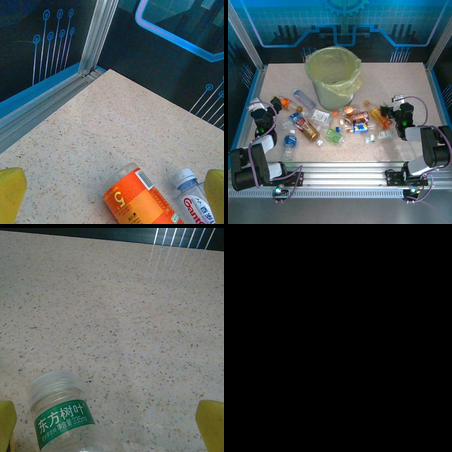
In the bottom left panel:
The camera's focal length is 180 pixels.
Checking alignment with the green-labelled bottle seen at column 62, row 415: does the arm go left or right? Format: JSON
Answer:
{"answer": "left"}
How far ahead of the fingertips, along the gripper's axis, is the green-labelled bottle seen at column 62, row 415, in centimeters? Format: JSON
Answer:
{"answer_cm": 1.6}
